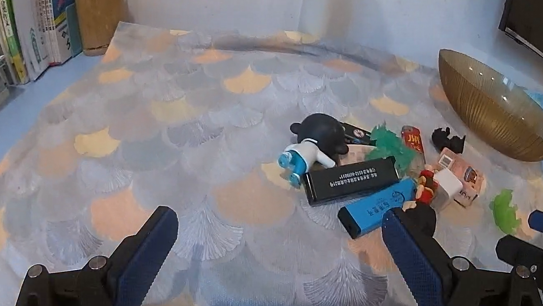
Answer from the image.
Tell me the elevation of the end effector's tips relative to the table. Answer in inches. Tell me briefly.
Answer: I'd estimate 1.6 inches.
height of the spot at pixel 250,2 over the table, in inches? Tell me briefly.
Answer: Its height is 2.7 inches.
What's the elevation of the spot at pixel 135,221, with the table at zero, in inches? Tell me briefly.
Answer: Its height is 0.0 inches.
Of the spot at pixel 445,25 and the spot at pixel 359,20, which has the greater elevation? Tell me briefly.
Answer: The spot at pixel 445,25 is higher.
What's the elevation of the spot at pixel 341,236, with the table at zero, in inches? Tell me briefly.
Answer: It's 0.0 inches up.
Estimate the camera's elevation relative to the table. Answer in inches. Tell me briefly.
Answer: It's 5.9 inches up.
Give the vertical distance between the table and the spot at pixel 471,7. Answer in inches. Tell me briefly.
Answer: It's 6.6 inches up.
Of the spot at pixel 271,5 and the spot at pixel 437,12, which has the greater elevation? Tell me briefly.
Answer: The spot at pixel 437,12 is higher.
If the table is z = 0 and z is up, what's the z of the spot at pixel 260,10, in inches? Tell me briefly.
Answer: Its height is 2.2 inches.
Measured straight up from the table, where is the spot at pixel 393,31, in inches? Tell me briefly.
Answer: Its height is 2.4 inches.
